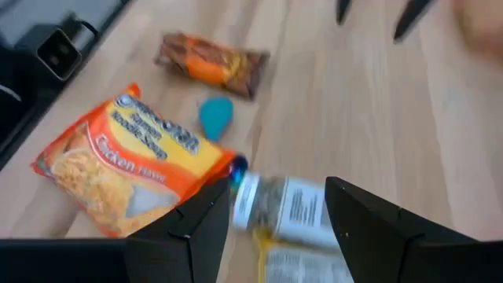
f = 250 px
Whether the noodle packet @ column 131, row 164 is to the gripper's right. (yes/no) no
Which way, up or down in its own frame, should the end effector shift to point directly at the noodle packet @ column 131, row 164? down
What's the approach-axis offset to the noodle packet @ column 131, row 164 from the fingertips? around 9.2 centimeters
